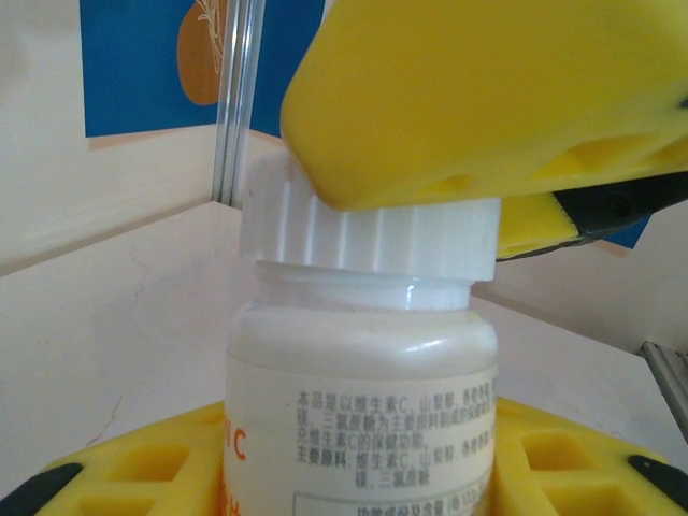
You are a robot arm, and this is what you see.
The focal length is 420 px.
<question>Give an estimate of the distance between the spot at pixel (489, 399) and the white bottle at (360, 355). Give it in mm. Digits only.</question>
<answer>22</answer>
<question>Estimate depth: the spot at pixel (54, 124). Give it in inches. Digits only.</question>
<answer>17.7</answer>
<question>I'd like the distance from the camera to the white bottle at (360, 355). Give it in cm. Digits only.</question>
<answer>5.1</answer>
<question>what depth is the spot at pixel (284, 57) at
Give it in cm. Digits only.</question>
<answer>67.2</answer>
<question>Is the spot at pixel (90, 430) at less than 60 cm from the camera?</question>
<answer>yep</answer>
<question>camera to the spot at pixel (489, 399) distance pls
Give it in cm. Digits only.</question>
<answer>6.0</answer>
